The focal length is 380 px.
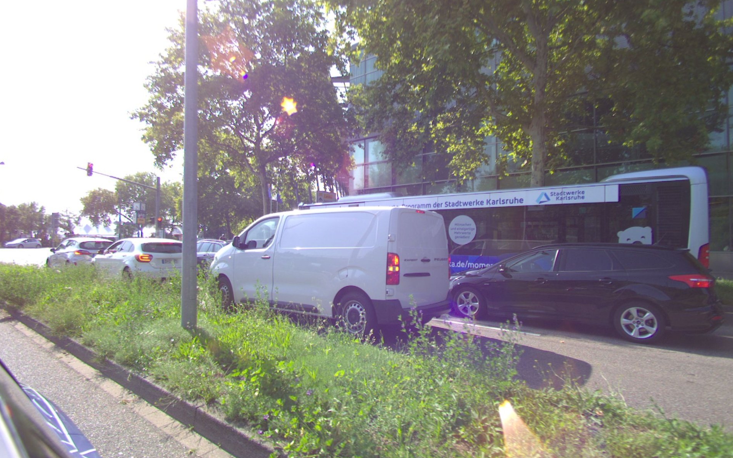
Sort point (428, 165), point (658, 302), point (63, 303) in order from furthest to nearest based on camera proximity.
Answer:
point (428, 165) → point (63, 303) → point (658, 302)

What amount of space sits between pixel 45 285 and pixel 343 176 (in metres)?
15.9

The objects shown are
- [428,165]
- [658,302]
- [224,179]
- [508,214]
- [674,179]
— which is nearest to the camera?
[658,302]

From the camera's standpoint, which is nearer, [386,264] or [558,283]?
[386,264]

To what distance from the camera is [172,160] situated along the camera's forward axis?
22408mm

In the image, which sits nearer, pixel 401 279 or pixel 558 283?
pixel 401 279

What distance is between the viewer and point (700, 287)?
17.7 feet

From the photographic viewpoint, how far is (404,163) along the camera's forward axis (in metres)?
17.3

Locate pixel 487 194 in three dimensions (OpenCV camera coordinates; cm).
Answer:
(314, -86, 999)

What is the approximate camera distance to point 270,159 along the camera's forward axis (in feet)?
74.8

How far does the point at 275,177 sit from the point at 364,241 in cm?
2318

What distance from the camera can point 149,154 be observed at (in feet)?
72.0

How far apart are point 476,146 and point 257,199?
4230 cm

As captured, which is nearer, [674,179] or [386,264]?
[386,264]

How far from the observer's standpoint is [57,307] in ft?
20.3

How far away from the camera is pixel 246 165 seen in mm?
23069

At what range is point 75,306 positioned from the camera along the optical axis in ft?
20.4

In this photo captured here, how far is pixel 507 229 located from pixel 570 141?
29.2 feet

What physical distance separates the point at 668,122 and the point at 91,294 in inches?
550

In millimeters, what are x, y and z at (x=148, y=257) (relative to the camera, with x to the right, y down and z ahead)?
(-5817, 739, 10114)

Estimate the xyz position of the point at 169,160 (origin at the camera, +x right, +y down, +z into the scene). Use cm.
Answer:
(-1130, -382, 2173)

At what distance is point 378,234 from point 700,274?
14.8 feet

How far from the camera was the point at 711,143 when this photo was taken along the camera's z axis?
553 inches
